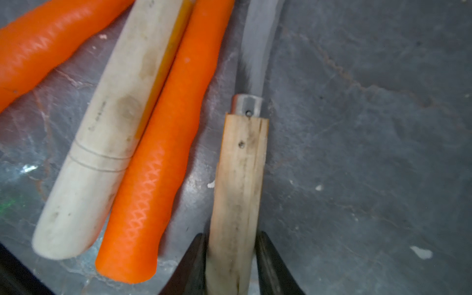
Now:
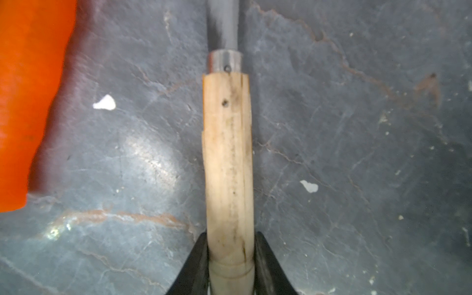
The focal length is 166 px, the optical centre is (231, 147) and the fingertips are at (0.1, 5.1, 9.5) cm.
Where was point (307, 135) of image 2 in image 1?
[417, 200]
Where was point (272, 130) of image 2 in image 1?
[376, 197]
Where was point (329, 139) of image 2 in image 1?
[444, 204]
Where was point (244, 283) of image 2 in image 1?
out of view
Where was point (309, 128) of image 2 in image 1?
[418, 194]
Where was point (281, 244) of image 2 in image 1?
out of view
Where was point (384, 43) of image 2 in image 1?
out of view
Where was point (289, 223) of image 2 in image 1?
[399, 290]
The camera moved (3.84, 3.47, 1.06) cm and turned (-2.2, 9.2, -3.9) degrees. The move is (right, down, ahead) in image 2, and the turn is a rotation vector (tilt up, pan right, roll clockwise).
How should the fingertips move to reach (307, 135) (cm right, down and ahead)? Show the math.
Same point in image 1: (417, 200)
Lens distortion: small
With the camera's turn undone = (417, 200) rotated by (2.2, -9.2, 3.9) degrees = (361, 196)
Parallax in y = 196 - 135 = 61 px
Pixels from centre = 196 - 147 = 49 px
Depth = (focal length × move down - pixels from centre × move ahead) / parallax = (166 × 3.47 - 49 × 1.06) / 61 = (576.02 - 51.94) / 61 = 524.08 / 61 = 8.6 cm
Right of the camera = (x - centre x) × depth / focal length = (307 - 231) × 8.6 / 166 = 3.9 cm
Down from the camera = (y - centre y) × depth / focal length = (135 - 147) × 8.6 / 166 = -0.6 cm
Offset = (right, down, depth) - fingertips = (3.9, -0.6, 8.6) - (0.1, 5.1, 9.5) = (3.8, -5.7, -0.9) cm
Between the fingers? no
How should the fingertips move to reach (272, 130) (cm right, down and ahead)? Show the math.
Same point in image 1: (376, 197)
Lens distortion: small
With the camera's turn undone = (376, 197) rotated by (2.2, -9.2, 3.9) degrees = (330, 193)
Parallax in y = 193 - 130 = 63 px
Pixels from centre = 193 - 147 = 46 px
Depth = (focal length × move down - pixels from centre × move ahead) / parallax = (166 × 3.47 - 46 × 1.06) / 63 = (576.02 - 48.76) / 63 = 527.26 / 63 = 8.4 cm
Right of the camera = (x - centre x) × depth / focal length = (272 - 231) × 8.4 / 166 = 2.1 cm
Down from the camera = (y - centre y) × depth / focal length = (130 - 147) × 8.4 / 166 = -0.9 cm
Offset = (right, down, depth) - fingertips = (2.1, -0.9, 8.4) - (0.1, 5.1, 9.5) = (2.0, -6.0, -1.1) cm
Between the fingers? no
